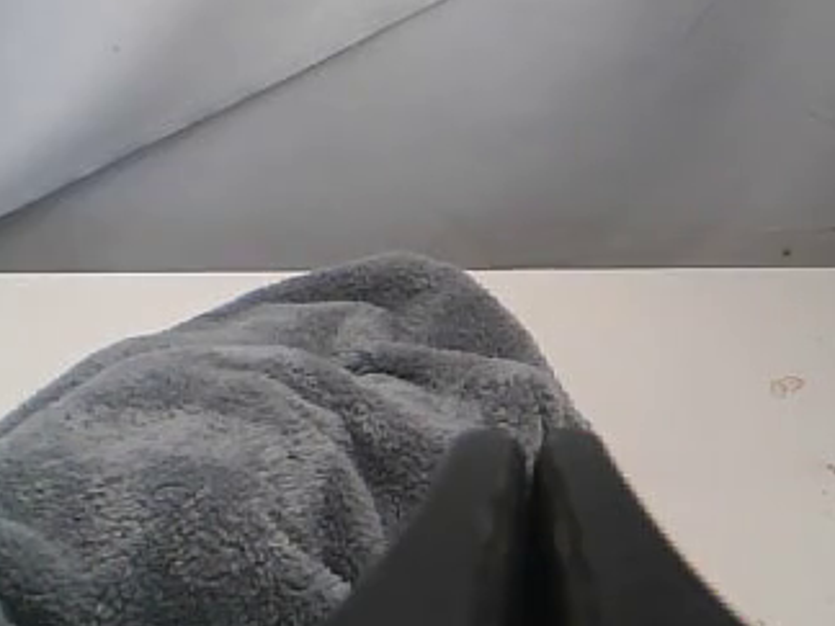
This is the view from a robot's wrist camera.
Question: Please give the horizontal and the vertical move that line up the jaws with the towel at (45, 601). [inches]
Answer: 4.9 inches to the left / 5.5 inches down

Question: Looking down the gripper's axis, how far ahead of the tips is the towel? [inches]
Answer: 7.4 inches

